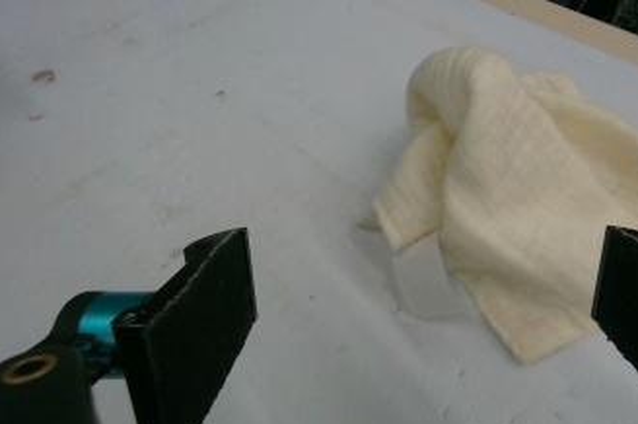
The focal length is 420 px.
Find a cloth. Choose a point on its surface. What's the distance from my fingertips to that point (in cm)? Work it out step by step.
Where the fingertips would meet: pixel (412, 257), depth ≈ 11.2 cm
Cloth: pixel (526, 170), depth ≈ 19.3 cm
Ahead = object depth - fingertip depth = 19.3 - 11.2 = 8.1 cm
Right of the fingertips ≈ 5.8 cm
Down from the fingertips ≈ -3.5 cm
Straight-line distance = √(ahead² + right² + down²) = √(8.1² + 5.8² + (-3.5)²) = 10.6 cm
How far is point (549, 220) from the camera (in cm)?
19.5
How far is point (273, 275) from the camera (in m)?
0.224
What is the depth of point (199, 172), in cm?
27.2
